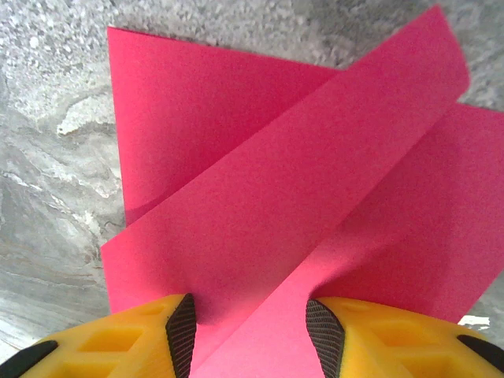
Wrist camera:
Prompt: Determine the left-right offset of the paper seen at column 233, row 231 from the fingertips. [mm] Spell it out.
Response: Left by six millimetres

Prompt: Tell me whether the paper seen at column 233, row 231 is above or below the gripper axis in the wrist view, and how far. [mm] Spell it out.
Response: Up by twenty-eight millimetres

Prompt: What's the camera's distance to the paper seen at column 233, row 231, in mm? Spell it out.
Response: Eighty millimetres

